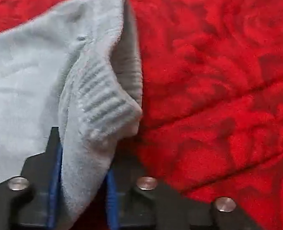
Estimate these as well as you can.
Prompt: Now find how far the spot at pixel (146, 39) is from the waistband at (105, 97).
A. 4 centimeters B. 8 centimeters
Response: B. 8 centimeters

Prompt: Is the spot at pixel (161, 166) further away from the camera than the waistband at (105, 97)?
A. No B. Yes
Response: B. Yes

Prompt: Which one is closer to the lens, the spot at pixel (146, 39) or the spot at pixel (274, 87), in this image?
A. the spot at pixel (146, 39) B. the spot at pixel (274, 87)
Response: B. the spot at pixel (274, 87)

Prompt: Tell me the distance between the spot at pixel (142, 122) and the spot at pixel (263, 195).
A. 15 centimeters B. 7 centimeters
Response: B. 7 centimeters

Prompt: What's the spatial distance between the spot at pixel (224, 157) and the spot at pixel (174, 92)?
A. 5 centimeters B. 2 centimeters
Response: A. 5 centimeters

